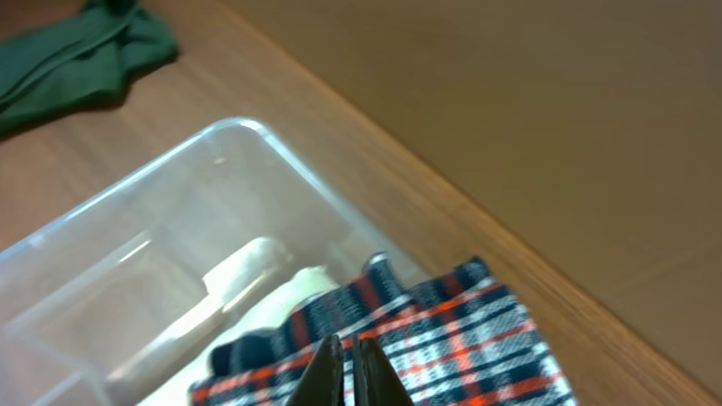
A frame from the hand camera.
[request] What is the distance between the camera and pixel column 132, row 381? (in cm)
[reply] 29.9
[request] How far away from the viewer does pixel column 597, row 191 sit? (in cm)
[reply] 27.7
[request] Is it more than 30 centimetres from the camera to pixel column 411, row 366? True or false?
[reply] False.
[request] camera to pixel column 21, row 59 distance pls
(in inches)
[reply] 16.5
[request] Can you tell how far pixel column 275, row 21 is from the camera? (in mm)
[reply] 466
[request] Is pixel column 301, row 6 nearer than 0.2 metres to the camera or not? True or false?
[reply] False.
